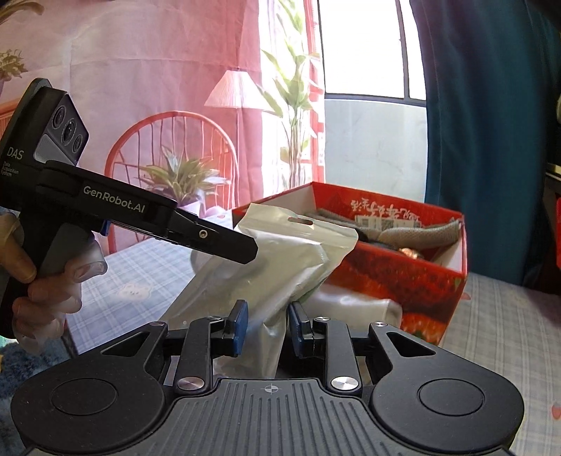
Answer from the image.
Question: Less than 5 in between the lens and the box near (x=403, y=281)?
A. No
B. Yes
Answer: A

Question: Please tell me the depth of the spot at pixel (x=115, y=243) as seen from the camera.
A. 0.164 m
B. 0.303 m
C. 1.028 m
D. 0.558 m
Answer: D

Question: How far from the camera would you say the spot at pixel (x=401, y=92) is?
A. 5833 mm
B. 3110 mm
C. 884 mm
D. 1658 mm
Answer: D

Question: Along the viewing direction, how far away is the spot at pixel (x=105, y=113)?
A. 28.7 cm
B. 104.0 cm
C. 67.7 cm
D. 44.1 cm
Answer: D

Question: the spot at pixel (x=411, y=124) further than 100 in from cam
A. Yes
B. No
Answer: B

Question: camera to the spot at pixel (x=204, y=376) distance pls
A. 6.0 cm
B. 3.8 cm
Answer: A

